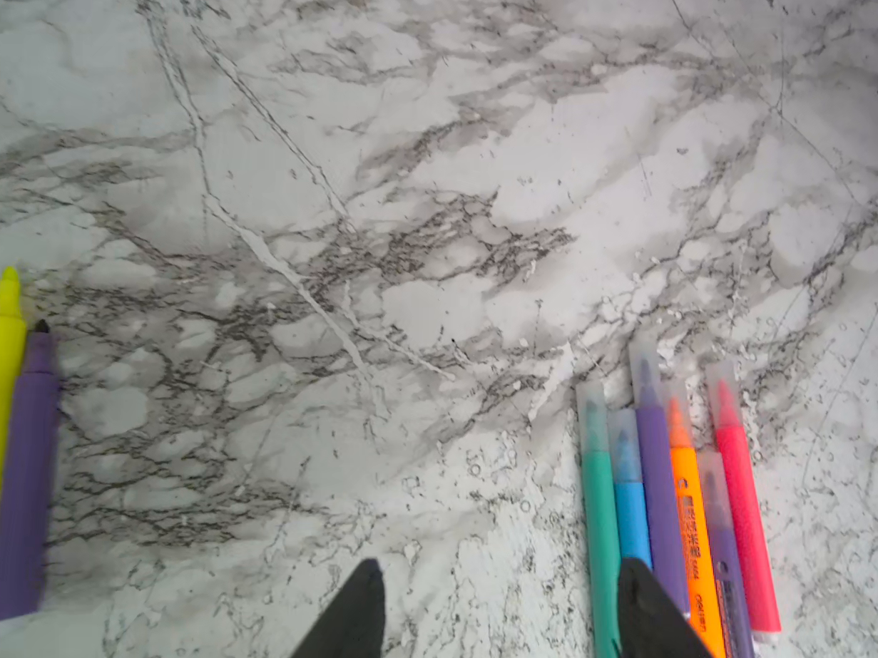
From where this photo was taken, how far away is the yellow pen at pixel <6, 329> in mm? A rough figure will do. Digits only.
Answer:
218
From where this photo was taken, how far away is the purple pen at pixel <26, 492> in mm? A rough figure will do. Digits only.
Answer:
198
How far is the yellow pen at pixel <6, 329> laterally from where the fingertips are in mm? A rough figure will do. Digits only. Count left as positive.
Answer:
223
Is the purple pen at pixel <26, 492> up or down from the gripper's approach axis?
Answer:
down
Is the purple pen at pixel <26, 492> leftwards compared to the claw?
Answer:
Yes
